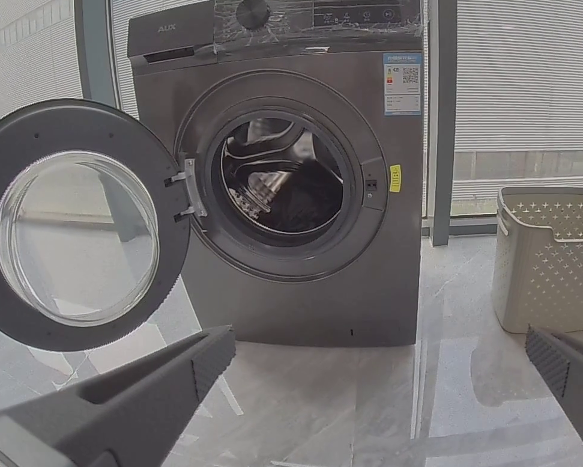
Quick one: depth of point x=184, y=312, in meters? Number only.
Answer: 1.042
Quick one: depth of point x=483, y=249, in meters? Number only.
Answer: 1.057
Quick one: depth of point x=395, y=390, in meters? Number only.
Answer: 0.675
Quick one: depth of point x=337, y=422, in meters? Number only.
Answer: 0.642
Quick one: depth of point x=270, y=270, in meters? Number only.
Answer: 0.734
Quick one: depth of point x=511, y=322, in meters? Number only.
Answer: 0.691
